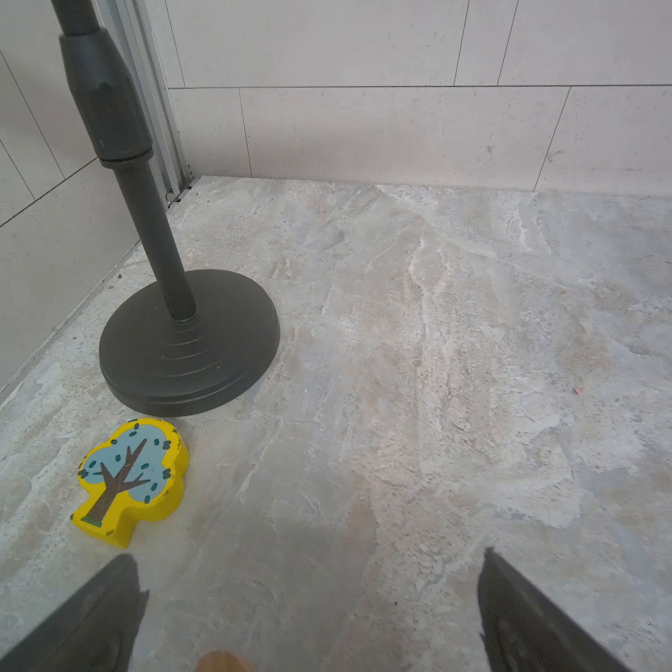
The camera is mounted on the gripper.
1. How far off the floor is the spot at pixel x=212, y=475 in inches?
Measured up from the floor, the spot at pixel x=212, y=475 is at 0.0 inches.
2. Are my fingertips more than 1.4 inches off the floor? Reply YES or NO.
YES
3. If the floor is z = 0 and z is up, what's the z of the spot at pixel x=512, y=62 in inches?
Relative to the floor, the height of the spot at pixel x=512, y=62 is 3.3 inches.
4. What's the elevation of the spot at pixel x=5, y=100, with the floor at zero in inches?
The spot at pixel x=5, y=100 is 4.3 inches above the floor.
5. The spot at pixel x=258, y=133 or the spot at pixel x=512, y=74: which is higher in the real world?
The one that's higher is the spot at pixel x=512, y=74.
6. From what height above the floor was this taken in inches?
The camera is 6.8 inches above the floor.
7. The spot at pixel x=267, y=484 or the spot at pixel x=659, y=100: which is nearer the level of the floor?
The one that's lower is the spot at pixel x=267, y=484.
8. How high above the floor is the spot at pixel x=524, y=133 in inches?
The spot at pixel x=524, y=133 is 1.3 inches above the floor.
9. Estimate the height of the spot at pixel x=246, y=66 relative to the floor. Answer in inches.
Measured up from the floor, the spot at pixel x=246, y=66 is at 3.4 inches.
